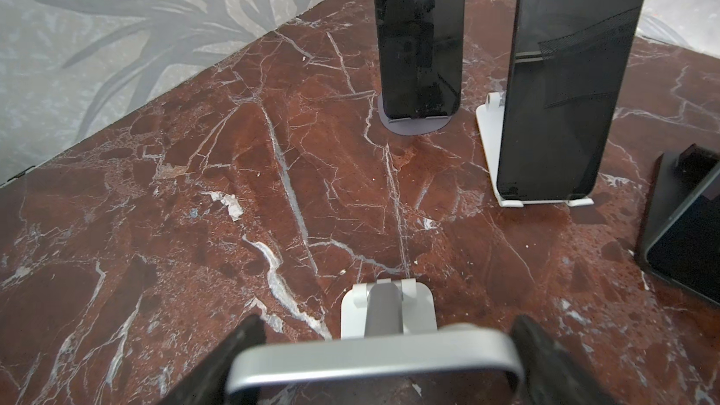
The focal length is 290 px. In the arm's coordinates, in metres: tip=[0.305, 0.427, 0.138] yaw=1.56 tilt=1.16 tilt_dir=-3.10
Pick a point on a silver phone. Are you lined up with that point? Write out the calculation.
Silver phone: pixel (374, 359)
Spot straight below the gripper: (402, 374)
Gap right in the image ≈ 0.002 m
Gap up in the image ≈ -0.011 m, after correcting for the viewing angle (in raw pixels, the point is above the landing spot)
Image right, in the arm's axes = (cos(yaw), sin(yaw)) = (cos(1.56), sin(1.56)) = (0.011, 1.000)
Image up, in the arm's axes = (-sin(yaw), cos(yaw)) = (-1.000, 0.011)
Move = gap right · image right + gap up · image up = 0.002 · (0.011, 1.000) + (-0.011) · (-1.000, 0.011) = (0.011, 0.002) m
Target = tip + move = (0.305, 0.427) + (0.011, 0.002) = (0.316, 0.429) m
Length of the move = √(0.011² + 0.002²) = 0.011 m
Lined up (within 0.02 m)? 0.011 < 0.02, so yes
